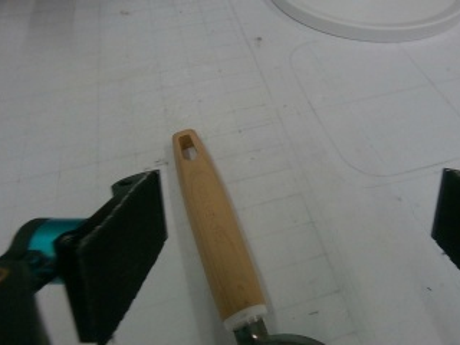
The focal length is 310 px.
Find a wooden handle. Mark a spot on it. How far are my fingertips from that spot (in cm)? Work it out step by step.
Where the fingertips would meet: at (290, 190), depth ≈ 11.2 cm
Wooden handle: at (222, 249), depth ≈ 14.9 cm
Forward = object depth - fingertip depth = 14.9 - 11.2 = 3.7 cm
Right of the fingertips ≈ -3.0 cm
Down from the fingertips ≈ 3.0 cm
Straight-line distance = sqrt(forward^2 + right^2 + down^2) = sqrt(3.7^2 + (-3.0)^2 + 3.0^2) = 5.6 cm
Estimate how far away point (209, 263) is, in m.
0.149
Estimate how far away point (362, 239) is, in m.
0.171
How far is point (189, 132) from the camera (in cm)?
19.7
